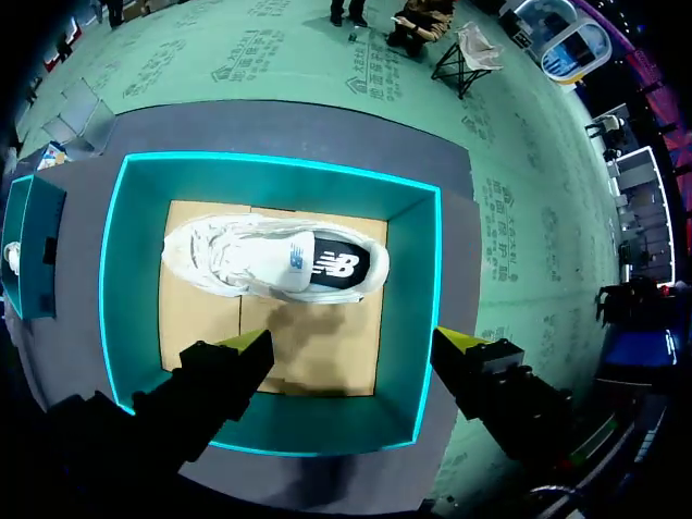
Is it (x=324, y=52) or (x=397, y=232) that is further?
(x=324, y=52)

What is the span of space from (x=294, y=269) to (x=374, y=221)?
0.169 metres

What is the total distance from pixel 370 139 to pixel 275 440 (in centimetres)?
139.0

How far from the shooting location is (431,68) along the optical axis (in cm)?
145.9

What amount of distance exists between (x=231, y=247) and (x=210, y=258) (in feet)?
0.088

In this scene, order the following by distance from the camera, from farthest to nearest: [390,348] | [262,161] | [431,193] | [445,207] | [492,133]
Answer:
[492,133] → [445,207] → [390,348] → [431,193] → [262,161]

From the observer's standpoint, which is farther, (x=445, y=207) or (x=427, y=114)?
(x=427, y=114)

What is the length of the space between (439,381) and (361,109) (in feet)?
4.835

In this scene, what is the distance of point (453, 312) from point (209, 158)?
43.3cm

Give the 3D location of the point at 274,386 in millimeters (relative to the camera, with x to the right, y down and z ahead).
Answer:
(-108, 193, 298)

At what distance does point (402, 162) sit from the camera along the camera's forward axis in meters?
1.260

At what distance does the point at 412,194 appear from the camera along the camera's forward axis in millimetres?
241

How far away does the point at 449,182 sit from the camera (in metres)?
1.339

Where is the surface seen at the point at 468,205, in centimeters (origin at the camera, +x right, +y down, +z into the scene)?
(24.8, -10.9, 41.2)

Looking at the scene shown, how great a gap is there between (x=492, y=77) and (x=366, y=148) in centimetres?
240.3

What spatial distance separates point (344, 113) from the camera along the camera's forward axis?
119.5 centimetres

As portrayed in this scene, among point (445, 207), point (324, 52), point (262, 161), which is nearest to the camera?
point (262, 161)

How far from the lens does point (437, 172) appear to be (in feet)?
4.329

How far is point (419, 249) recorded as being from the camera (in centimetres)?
25.2

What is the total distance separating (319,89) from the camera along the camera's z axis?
1187 mm

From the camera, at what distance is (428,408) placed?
36.0cm

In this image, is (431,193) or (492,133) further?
(492,133)

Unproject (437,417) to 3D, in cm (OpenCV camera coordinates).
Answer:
(18.4, 32.7, 36.4)
